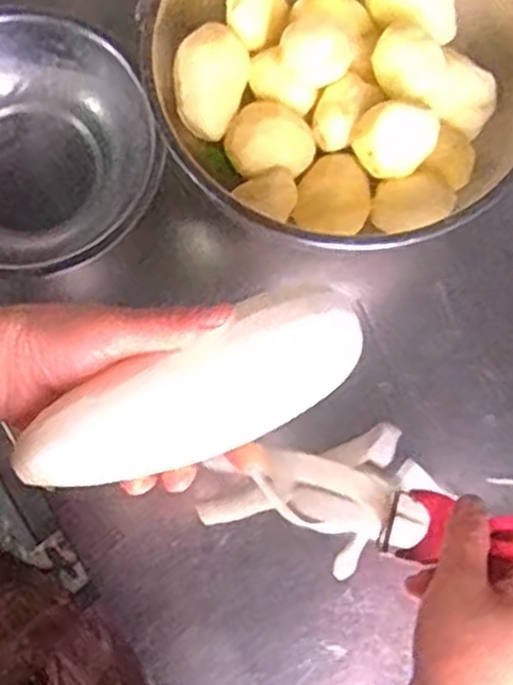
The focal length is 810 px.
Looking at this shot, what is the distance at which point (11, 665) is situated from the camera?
9.71 inches

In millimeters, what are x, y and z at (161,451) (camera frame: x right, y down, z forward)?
(-45, 52, 378)

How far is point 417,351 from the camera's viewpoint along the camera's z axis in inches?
22.01

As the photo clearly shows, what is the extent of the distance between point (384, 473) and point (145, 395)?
21.7cm

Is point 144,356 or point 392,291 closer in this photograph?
point 144,356

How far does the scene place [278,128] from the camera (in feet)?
1.79

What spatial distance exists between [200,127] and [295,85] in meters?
0.07

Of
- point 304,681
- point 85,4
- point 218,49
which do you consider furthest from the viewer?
point 85,4

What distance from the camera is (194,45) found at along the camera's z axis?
1.792ft

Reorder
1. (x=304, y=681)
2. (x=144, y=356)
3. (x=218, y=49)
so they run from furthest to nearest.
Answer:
(x=218, y=49) > (x=304, y=681) > (x=144, y=356)

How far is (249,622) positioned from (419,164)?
312 millimetres

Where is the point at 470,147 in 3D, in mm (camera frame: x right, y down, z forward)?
(144, -131, 568)

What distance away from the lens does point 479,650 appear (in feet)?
1.19

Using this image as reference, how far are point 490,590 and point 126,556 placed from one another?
0.23m

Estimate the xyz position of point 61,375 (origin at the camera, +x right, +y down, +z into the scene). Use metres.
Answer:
(-0.092, 0.016, 0.373)

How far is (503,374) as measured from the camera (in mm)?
560

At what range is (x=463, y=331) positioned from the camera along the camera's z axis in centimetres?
56.3

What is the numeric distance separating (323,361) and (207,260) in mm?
237

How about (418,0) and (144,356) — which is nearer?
(144,356)

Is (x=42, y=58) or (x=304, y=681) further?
(x=42, y=58)

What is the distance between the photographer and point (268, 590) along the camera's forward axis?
50.1cm

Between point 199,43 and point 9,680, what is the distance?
1.426 ft

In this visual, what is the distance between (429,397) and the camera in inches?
21.49
